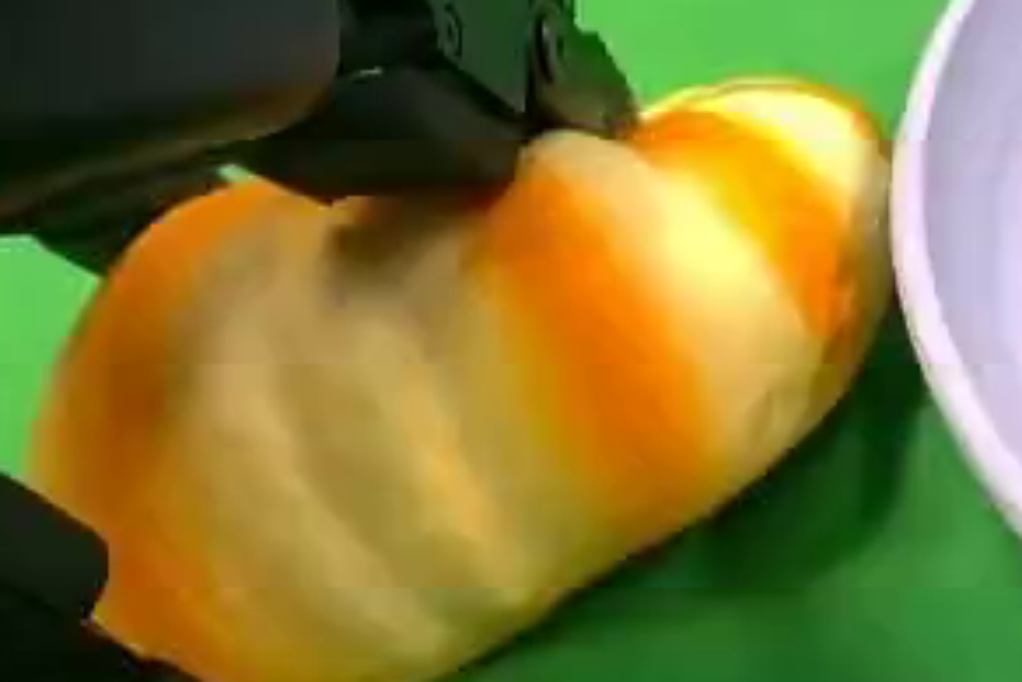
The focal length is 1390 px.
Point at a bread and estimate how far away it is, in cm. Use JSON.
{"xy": [418, 424], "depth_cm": 13.5}
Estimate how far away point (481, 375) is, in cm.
13.2
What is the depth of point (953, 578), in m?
0.135
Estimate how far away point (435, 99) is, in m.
0.121
